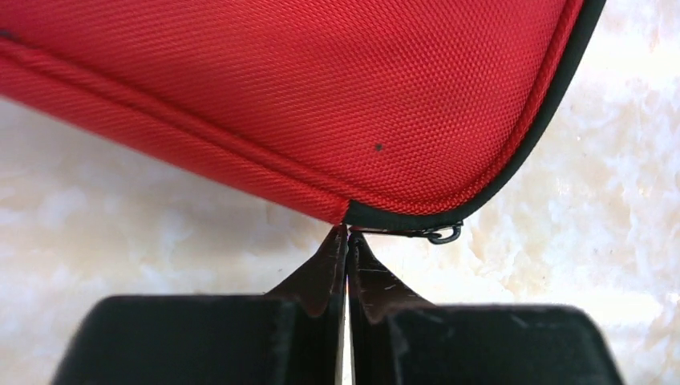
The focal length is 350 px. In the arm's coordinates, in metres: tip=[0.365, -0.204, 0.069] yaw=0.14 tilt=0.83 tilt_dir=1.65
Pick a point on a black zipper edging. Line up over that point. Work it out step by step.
Black zipper edging: pixel (366, 216)
Where the gripper would land: (339, 222)
Offset right in the picture ≈ 0.004 m
Offset up in the picture ≈ 0.014 m
Picture right, in the arm's axes = (cos(yaw), sin(yaw)) = (cos(0.14), sin(0.14)) = (0.990, 0.140)
Picture up, in the arm's axes = (-sin(yaw), cos(yaw)) = (-0.140, 0.990)
Move = offset right * picture right + offset up * picture up = 0.004 * (0.990, 0.140) + 0.014 * (-0.140, 0.990) = (0.002, 0.014) m
Target = tip + move = (0.365, -0.204) + (0.002, 0.014) = (0.367, -0.190) m
Distance to move = sqrt(0.002^2 + 0.014^2) = 0.014 m
Lined up already (within 0.02 m)? 0.014 < 0.02, so yes
